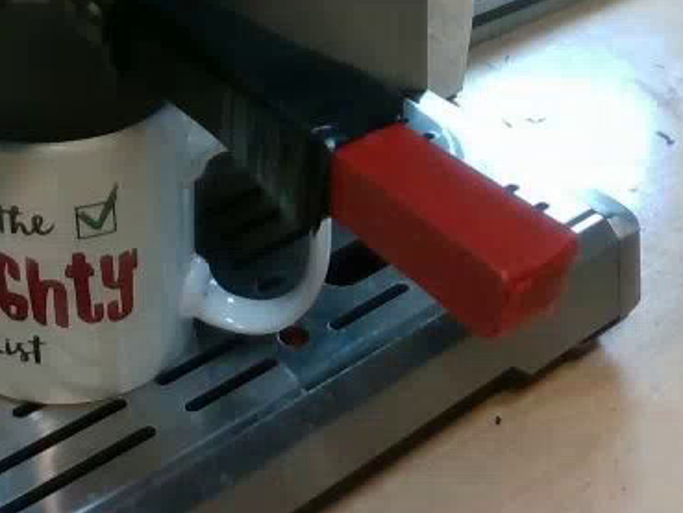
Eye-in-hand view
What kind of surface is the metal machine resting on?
A light wooden-looking surface
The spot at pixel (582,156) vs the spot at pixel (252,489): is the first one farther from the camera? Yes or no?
yes
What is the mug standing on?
A slotted metal drip tray
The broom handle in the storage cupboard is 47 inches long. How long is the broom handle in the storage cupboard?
47 inches
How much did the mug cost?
I can't tell the mug's price from this photo.
